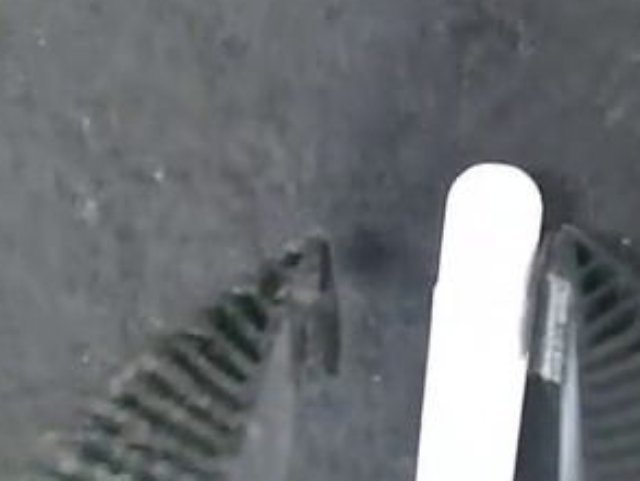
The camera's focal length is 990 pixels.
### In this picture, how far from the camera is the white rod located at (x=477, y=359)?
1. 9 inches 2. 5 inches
2.

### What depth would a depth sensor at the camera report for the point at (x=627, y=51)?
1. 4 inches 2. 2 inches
1.

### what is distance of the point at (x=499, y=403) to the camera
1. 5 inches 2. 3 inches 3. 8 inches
1.

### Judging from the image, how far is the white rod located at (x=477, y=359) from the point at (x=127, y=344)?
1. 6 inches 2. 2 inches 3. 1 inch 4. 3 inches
2.

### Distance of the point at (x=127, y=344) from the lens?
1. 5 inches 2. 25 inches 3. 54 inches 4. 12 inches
1.

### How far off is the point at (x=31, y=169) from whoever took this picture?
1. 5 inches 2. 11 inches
1.

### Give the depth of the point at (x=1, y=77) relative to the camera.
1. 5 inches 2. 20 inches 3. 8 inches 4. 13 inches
1.

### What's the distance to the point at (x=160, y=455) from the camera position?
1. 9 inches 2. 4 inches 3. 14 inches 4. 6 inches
2.

